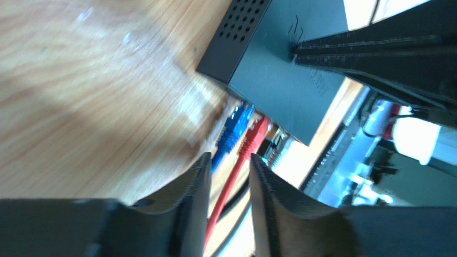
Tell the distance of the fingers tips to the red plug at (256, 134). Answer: 30 millimetres
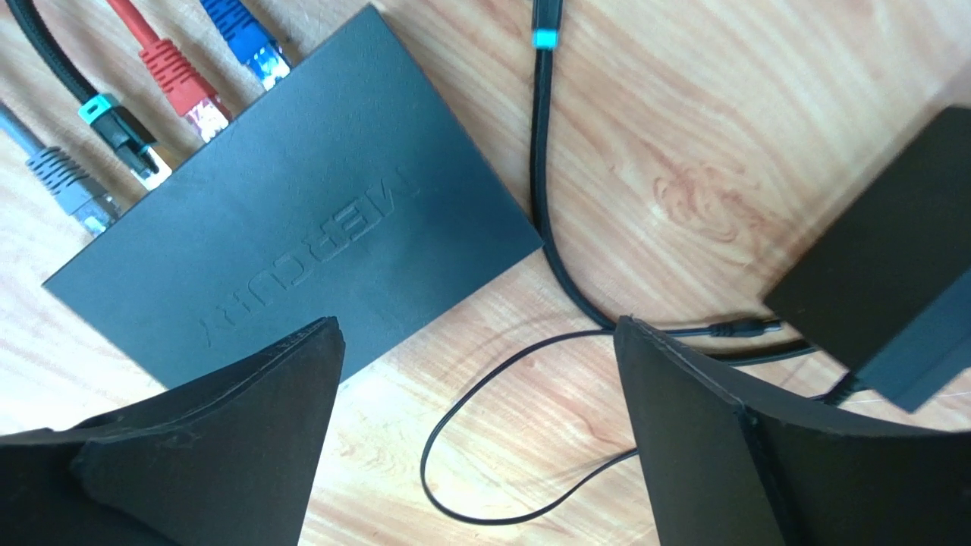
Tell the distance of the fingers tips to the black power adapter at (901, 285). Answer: 162 millimetres
